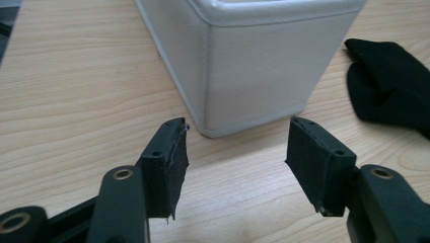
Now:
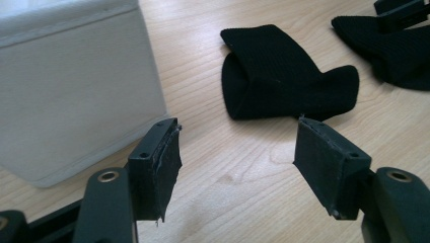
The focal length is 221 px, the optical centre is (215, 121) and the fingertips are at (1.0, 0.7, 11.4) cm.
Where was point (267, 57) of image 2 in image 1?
[395, 71]
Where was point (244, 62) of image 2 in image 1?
[375, 72]
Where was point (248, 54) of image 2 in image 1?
[378, 65]
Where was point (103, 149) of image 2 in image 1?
[258, 118]
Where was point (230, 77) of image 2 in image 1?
[356, 83]
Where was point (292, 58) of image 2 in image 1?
[419, 77]
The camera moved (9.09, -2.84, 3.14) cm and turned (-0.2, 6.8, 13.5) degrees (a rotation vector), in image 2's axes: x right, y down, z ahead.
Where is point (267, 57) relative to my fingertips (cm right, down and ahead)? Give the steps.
In image 1: (395, 71)
Lens distortion: small
Without the rotation = (395, 71) rotated by (0.2, -6.8, -13.5) degrees = (341, 40)
Disparity in x = 341 − 267 = 74 px
Pixels from centre = 341 − 215 = 126 px
Depth = (focal length × move right − pixels from centre × move ahead) / disparity = (221 × 9.09 − 126 × 3.14) / 74 = (2008.89 − 395.64) / 74 = 1613.25 / 74 = 21.8 cm
Right of the camera = (x − centre x) × depth / focal length = (267 − 215) × 21.8 / 221 = 5.1 cm
Down from the camera = (y − centre y) × depth / focal length = (57 − 121) × 21.8 / 221 = -6.3 cm
Offset = (right, down, depth) − fingertips = (5.1, -6.3, 21.8) − (1.0, 0.7, 11.4) = (4.1, -7.0, 10.4) cm
Between the fingers? no
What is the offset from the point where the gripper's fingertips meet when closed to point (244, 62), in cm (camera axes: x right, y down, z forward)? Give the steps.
In image 1: (375, 72)
Lens distortion: small
Without the rotation = (375, 72) rotated by (0.2, -6.8, -13.5) degrees = (324, 44)
Disparity in x = 324 − 244 = 80 px
Pixels from centre = 324 − 215 = 109 px
Depth = (focal length × move right − pixels from centre × move ahead) / disparity = (221 × 9.09 − 109 × 3.14) / 80 = (2008.89 − 342.26) / 80 = 1666.63 / 80 = 20.8 cm
Right of the camera = (x − centre x) × depth / focal length = (244 − 215) × 20.8 / 221 = 2.7 cm
Down from the camera = (y − centre y) × depth / focal length = (62 − 121) × 20.8 / 221 = -5.6 cm
Offset = (right, down, depth) − fingertips = (2.7, -5.6, 20.8) − (1.0, 0.7, 11.4) = (1.7, -6.3, 9.4) cm
Between the fingers? no
